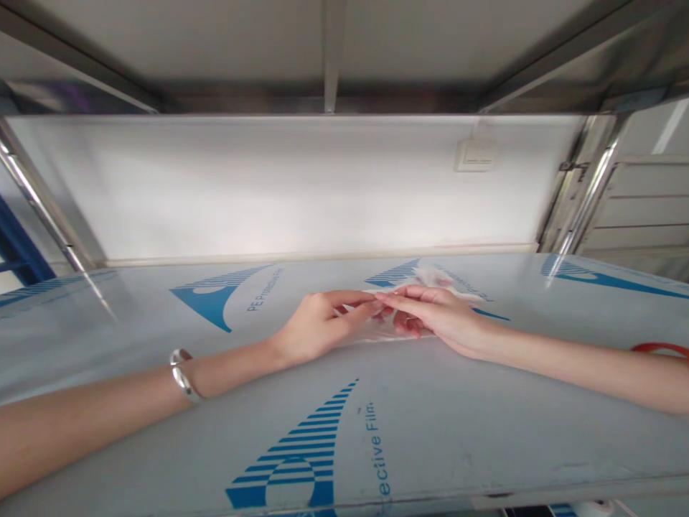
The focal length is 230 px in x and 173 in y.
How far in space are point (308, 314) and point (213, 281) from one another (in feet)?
1.068

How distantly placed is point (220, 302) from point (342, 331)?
241 mm

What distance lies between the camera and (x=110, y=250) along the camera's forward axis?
1.868 ft

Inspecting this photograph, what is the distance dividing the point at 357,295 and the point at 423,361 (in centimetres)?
10.3

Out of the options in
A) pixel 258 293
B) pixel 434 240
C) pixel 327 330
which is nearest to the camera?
pixel 327 330

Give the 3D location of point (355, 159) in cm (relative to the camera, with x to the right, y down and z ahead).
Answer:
(2.6, -31.9, 55.8)

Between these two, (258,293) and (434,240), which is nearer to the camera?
(258,293)

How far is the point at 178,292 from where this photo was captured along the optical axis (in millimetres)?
395

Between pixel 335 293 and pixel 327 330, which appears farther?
pixel 335 293

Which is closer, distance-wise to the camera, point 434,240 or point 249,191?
point 249,191

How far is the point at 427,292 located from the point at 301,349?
0.151 meters

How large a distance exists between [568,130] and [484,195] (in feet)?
0.874

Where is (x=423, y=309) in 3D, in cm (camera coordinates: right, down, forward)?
(7.6, 6.6, 22.1)

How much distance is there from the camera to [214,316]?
1.032 ft

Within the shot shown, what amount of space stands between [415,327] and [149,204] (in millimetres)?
684

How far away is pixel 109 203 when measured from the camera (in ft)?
1.780

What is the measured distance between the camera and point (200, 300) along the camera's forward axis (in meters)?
0.364

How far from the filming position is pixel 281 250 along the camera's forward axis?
24.16 inches

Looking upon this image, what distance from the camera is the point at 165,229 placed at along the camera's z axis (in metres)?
0.573

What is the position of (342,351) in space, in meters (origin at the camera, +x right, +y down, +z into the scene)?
(-0.001, 0.123, 0.227)

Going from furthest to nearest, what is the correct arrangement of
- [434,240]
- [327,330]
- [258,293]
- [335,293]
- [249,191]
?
[434,240], [249,191], [258,293], [335,293], [327,330]

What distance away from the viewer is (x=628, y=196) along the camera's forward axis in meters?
0.635

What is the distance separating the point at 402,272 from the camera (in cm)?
47.1
